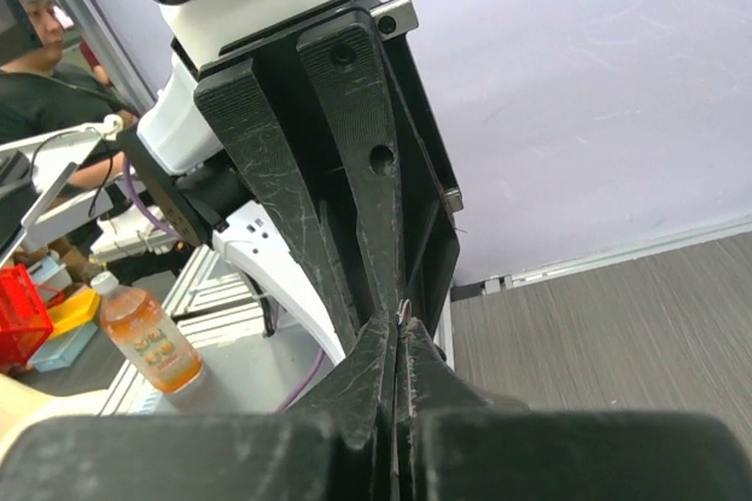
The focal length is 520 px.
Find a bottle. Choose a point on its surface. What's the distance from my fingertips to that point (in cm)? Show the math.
Where the fingertips would meet: at (397, 329), depth ≈ 14.9 cm
Bottle: at (145, 335), depth ≈ 73.0 cm
Ahead = object depth - fingertip depth = 73.0 - 14.9 = 58.1 cm
Right of the fingertips ≈ -36.5 cm
Down from the fingertips ≈ 7.9 cm
Total distance = sqrt(ahead^2 + right^2 + down^2) = sqrt(58.1^2 + (-36.5)^2 + 7.9^2) = 69.1 cm
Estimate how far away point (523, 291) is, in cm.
72.8
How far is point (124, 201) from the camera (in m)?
0.71
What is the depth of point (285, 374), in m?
0.75
